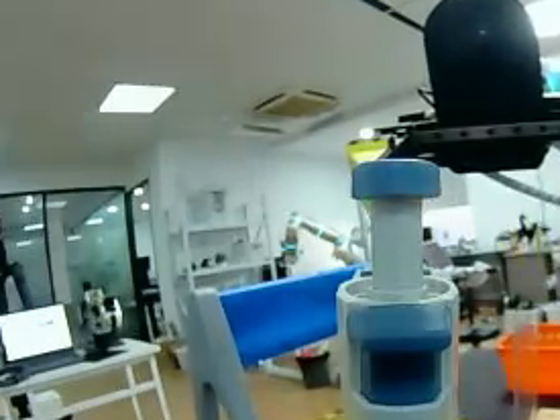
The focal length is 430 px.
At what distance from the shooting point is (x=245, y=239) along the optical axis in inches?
212.21

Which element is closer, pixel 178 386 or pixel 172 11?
pixel 172 11

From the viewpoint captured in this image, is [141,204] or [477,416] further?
[141,204]

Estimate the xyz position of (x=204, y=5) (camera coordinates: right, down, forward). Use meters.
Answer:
(-0.553, -1.307, 2.557)

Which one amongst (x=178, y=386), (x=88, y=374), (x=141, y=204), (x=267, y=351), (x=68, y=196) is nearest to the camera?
(x=267, y=351)

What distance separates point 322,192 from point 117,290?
10.681 ft

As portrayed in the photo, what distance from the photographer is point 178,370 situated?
420.6 cm

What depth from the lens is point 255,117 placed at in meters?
4.840

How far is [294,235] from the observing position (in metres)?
3.207

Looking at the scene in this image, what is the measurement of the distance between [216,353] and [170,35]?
9.759 ft

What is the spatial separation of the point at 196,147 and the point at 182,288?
167.9 centimetres

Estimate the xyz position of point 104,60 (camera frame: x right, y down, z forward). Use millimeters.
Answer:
(-1400, -1149, 3012)

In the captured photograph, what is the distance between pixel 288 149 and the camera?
6.030 meters

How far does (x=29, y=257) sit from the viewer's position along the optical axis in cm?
500.2

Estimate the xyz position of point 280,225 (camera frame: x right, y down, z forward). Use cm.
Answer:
(0.0, 20.0, 572.2)

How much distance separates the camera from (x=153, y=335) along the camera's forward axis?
18.795ft

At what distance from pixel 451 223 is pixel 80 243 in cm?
518.7

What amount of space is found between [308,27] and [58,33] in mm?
1788

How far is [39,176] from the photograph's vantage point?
522.5 cm

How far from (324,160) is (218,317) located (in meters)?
6.154

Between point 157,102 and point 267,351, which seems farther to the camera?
point 157,102

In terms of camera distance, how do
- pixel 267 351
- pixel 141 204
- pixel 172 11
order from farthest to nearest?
1. pixel 141 204
2. pixel 172 11
3. pixel 267 351

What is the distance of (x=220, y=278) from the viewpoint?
5.059 metres
